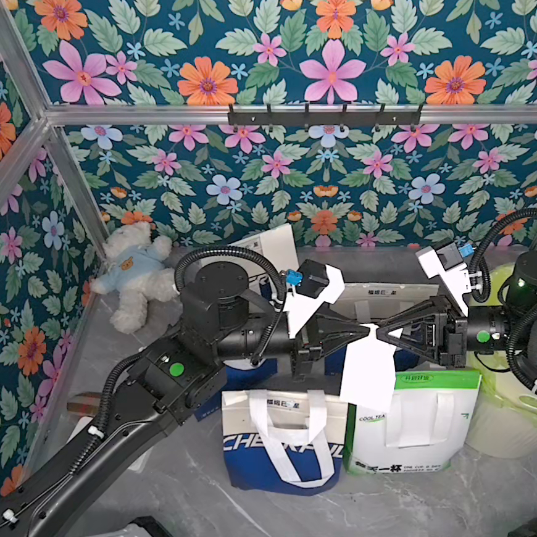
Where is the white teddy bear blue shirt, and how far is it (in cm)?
(134, 268), 106.4 cm
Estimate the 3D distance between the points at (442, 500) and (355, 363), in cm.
40.5
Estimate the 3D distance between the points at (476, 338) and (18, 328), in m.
0.86
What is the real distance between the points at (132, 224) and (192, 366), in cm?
79.0
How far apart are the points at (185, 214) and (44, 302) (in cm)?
39.3
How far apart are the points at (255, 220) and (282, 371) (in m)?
0.43
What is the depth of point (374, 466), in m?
0.81
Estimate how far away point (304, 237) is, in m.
1.24
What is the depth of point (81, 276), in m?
1.15
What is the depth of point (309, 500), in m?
0.83
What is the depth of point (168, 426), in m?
0.47
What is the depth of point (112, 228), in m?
1.22
